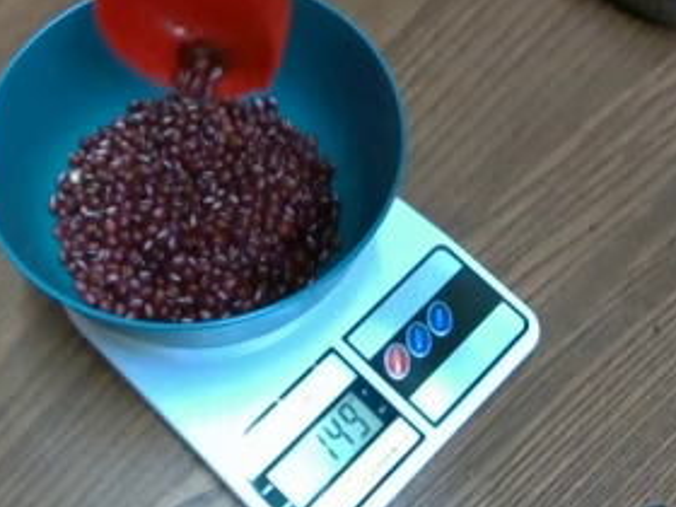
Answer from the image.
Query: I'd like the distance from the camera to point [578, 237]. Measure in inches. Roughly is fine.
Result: It's about 16in away.
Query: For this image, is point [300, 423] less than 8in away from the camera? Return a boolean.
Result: False
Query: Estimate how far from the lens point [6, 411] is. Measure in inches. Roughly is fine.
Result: Roughly 14in.
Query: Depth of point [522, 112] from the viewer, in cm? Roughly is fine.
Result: It's roughly 44cm from the lens.
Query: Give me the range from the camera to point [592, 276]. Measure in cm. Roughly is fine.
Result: Roughly 39cm from the viewpoint.
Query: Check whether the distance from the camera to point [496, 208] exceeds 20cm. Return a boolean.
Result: True
